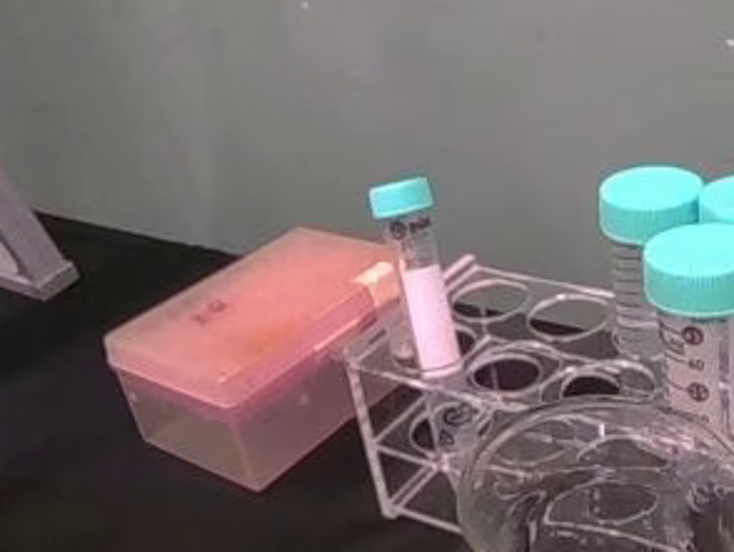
Distance from the spot at (413, 46) to the spot at (193, 258)?
(1) 305mm
(2) 533mm
(3) 935mm
(4) 174mm
(1)
Who's closer to the camera, the spot at (610, 171) or the spot at (43, 495)?
(1) the spot at (610, 171)
(2) the spot at (43, 495)
(2)
What's the range from the camera to the spot at (198, 535)?
(1) 407mm
(2) 666mm
(1)
What distance is the spot at (193, 258) from the camera at?
(1) 1034mm
(2) 242mm
(3) 392mm
(4) 637mm
(4)
